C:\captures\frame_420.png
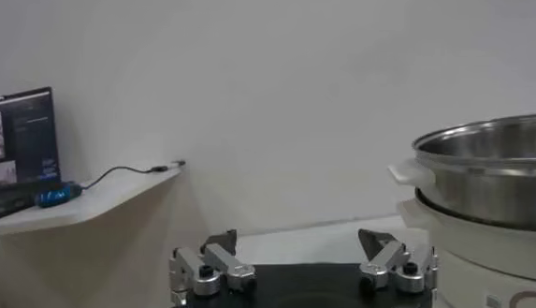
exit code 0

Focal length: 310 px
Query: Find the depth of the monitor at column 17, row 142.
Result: 805 mm
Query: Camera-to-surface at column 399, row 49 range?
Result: 681 mm
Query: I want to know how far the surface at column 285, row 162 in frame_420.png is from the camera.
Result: 757 mm
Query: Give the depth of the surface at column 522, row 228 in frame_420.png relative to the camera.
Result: 285 mm
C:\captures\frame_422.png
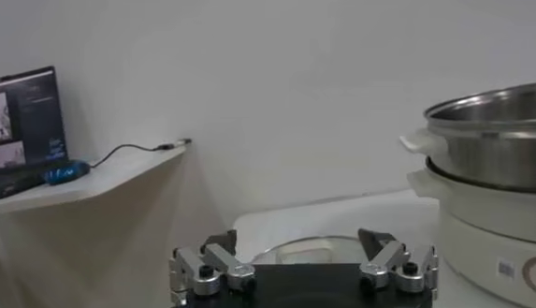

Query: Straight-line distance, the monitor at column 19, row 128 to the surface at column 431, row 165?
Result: 950 mm
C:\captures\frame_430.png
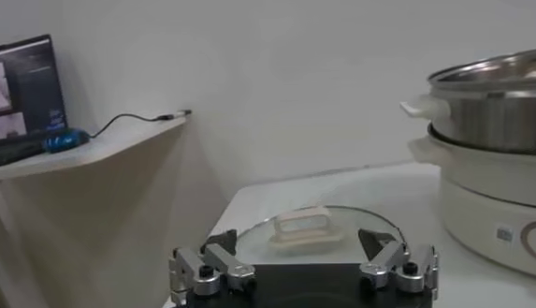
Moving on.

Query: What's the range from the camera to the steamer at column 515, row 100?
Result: 275 mm
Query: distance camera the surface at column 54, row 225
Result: 955 mm
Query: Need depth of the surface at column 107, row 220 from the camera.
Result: 914 mm
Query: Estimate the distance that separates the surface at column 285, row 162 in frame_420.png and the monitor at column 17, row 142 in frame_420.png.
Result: 682 mm
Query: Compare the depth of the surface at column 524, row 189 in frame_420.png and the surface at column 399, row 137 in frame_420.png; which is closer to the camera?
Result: the surface at column 524, row 189 in frame_420.png
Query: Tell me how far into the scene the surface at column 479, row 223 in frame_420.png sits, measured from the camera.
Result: 318 mm
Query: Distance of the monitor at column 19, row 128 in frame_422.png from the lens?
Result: 809 mm
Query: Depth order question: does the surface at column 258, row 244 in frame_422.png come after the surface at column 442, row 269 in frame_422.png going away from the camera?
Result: yes
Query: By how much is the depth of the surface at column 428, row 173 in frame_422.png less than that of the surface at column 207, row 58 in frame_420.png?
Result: 337 mm
